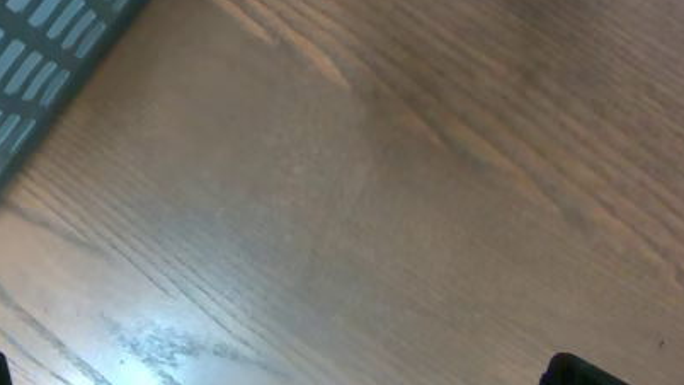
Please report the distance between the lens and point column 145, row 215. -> Around 36.0 cm.
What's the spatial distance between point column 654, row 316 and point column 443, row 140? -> Around 17.7 cm.
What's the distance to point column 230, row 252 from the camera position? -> Around 36.4 cm.
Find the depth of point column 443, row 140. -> Around 37.9 cm.
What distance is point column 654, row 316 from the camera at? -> Around 38.5 cm.
